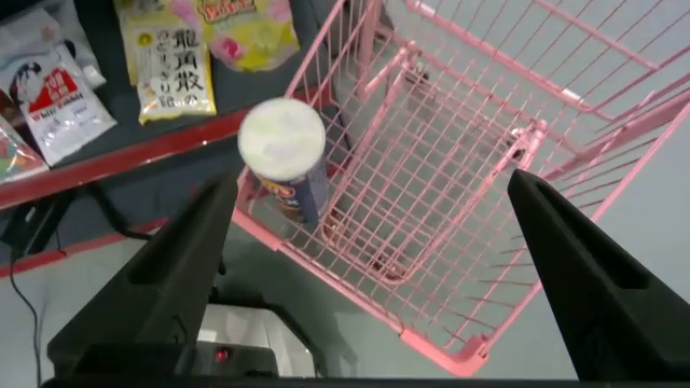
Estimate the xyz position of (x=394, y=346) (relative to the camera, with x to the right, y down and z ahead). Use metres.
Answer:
(0.158, 0.455, 1.063)

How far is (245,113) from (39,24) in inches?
14.04

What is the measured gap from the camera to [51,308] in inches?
43.42

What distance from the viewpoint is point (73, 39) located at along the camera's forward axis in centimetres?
60.7

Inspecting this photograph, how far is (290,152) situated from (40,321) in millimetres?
1299

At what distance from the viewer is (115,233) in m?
1.036

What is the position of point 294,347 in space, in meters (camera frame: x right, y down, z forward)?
(-0.112, 0.367, 0.850)

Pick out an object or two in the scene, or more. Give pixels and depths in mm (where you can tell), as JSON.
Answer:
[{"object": "pink wire cart", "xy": [454, 216]}, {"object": "blue can", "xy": [286, 156], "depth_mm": 268}]

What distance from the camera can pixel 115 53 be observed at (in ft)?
2.051

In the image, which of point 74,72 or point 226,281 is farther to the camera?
point 226,281

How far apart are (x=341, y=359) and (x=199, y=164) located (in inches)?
28.12

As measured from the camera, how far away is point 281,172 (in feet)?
0.876

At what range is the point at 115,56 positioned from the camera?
625 mm

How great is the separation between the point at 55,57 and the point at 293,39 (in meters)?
0.391

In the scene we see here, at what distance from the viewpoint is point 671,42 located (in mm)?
1115

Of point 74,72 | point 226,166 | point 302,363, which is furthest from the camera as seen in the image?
point 226,166

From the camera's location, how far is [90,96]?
1.945 feet

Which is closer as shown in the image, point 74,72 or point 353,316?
point 74,72
